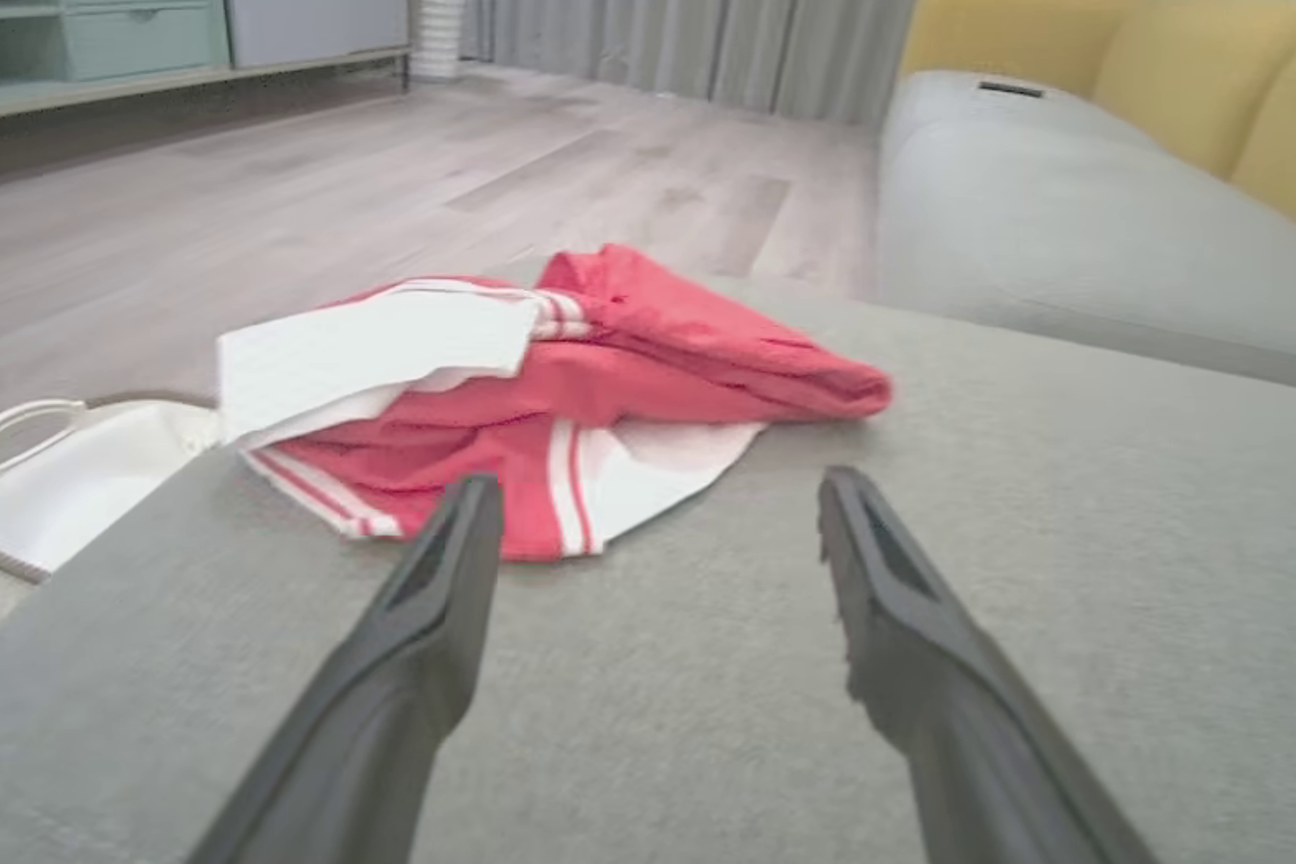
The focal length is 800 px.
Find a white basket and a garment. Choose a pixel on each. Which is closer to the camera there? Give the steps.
White basket: pixel (23, 508), depth ≈ 64.8 cm
Garment: pixel (593, 385), depth ≈ 31.9 cm
Compare the depths: 31.9 < 64.8
Closer: garment
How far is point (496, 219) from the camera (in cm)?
183.2
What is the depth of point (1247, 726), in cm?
24.4
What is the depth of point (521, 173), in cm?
223.1
